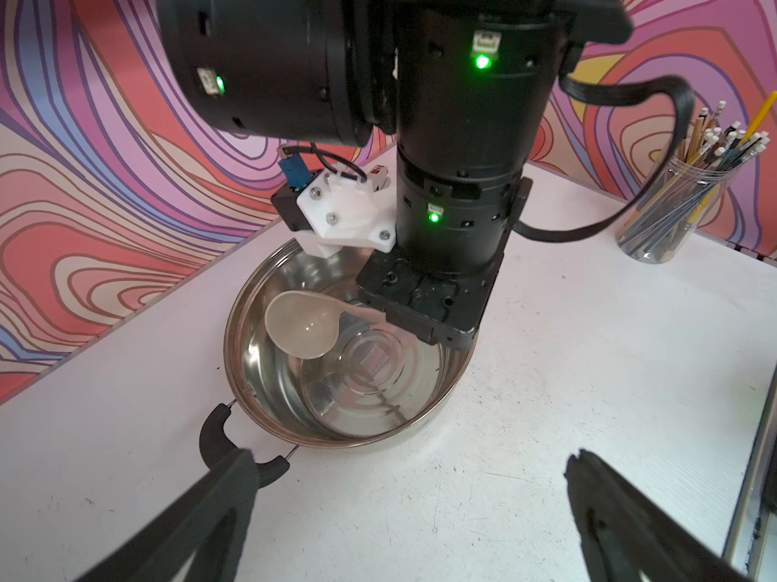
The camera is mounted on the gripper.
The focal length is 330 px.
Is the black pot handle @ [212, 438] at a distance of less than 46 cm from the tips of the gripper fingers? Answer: Yes
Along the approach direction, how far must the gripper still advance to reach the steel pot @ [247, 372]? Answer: Roughly 18.5 cm
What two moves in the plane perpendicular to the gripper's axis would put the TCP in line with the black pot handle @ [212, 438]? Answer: Left: 16.4 cm, down: 13.6 cm
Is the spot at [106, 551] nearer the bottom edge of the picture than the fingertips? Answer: Yes
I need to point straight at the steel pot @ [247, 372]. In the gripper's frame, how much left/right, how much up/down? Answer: Left: 16.1 cm, down: 12.5 cm
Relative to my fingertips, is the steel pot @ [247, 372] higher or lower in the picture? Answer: Higher
